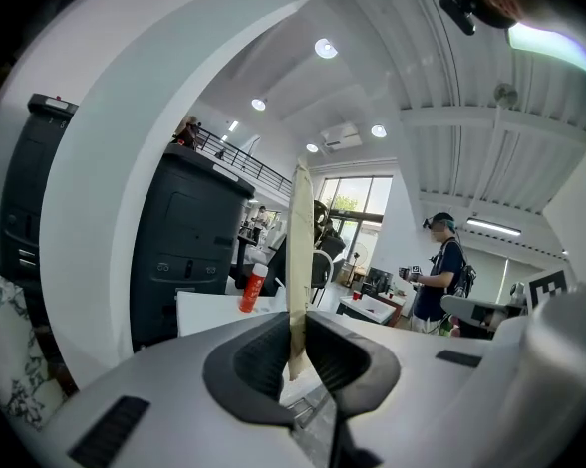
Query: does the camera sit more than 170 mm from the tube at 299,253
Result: no
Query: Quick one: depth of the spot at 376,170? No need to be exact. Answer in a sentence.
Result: The spot at 376,170 has a depth from the camera of 478 cm.
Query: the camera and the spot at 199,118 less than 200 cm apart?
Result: no
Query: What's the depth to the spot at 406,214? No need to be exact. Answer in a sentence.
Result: Measured from the camera, the spot at 406,214 is 376 cm away.
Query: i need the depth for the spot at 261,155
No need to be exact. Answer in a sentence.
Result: Seen from the camera, the spot at 261,155 lies at a depth of 546 cm.
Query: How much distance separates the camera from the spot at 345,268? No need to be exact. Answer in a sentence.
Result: The camera sees the spot at 345,268 at a depth of 455 cm.
